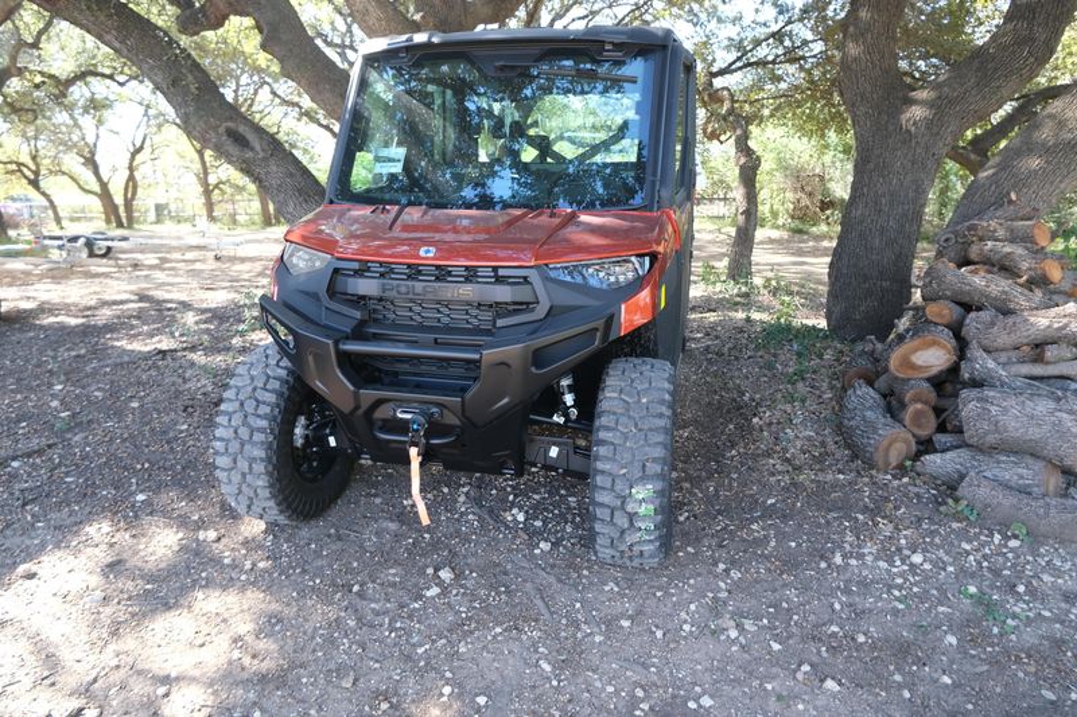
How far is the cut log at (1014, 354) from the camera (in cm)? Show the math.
Edge pixels: (991, 357), (1038, 352)
Actual span ~ 28.3 cm
Span in pixels = sqrt((1038 - 991)**2 + (357 - 352)**2) = 47 px
Focal length ~ 740 px
Distance from the camera = focal length * actual span / span in pixels = 740 * 28.3 / 47 = 445.6 cm
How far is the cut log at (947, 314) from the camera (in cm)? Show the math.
Edge pixels: (923, 304), (963, 321)
Actual span ~ 27.6 cm
Span in pixels = sqrt((963 - 923)**2 + (321 - 304)**2) = 43 px
Distance from the camera = focal length * actual span / span in pixels = 740 * 27.6 / 43 = 475.0 cm
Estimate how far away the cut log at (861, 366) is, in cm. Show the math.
Edge pixels: (872, 351), (843, 388)
Actual span ~ 32.3 cm
Span in pixels = sqrt((872 - 843)**2 + (388 - 351)**2) = 47 px
Distance from the camera = focal length * actual span / span in pixels = 740 * 32.3 / 47 = 508.6 cm
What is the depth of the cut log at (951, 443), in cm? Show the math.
Edge pixels: (931, 443), (967, 443)
Actual span ~ 20.5 cm
Span in pixels = 967 - 931 = 36 px
Distance from the camera = focal length * actual span / span in pixels = 740 * 20.5 / 36 = 421.4 cm
